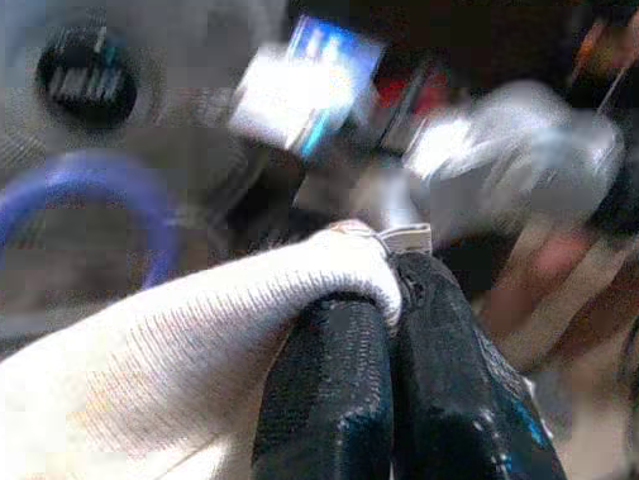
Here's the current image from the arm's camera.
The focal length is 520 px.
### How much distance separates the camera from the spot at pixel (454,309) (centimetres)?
approximately 7.4 centimetres

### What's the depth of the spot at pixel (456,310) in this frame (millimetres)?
approximately 74 millimetres

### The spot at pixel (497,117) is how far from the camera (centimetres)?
approximately 24.3 centimetres

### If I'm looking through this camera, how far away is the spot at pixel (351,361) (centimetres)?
approximately 6.4 centimetres

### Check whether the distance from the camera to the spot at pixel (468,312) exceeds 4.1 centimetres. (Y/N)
Y

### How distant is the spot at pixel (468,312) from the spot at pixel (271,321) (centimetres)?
approximately 2.9 centimetres

